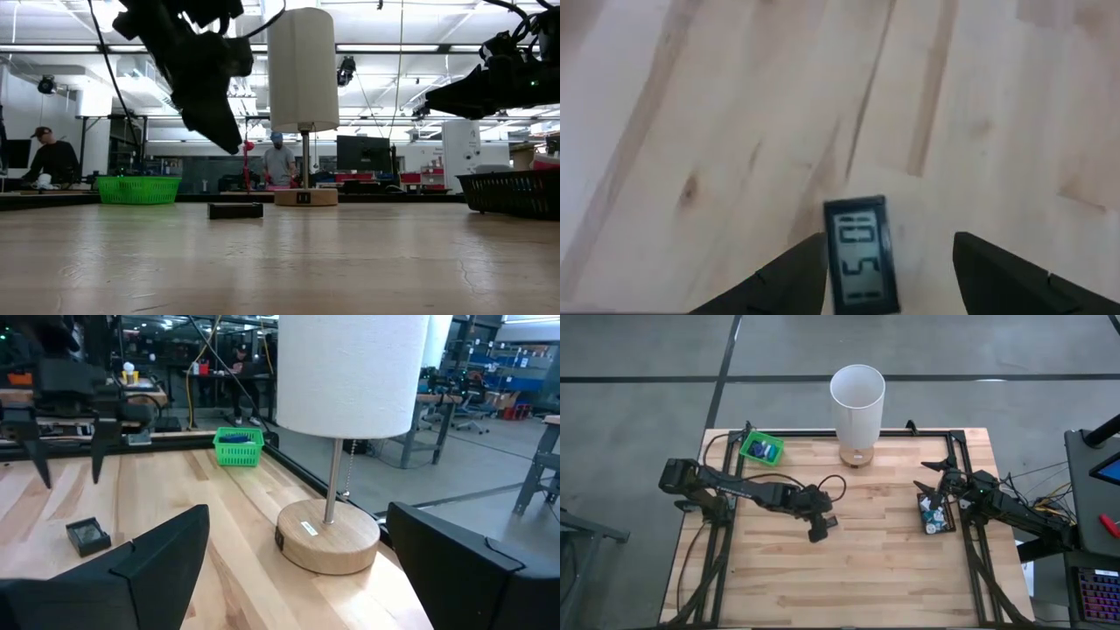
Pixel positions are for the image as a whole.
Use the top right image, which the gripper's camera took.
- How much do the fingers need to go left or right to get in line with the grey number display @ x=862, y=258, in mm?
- 10 mm to the left.
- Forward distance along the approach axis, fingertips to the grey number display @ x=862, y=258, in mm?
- 50 mm along the approach axis.
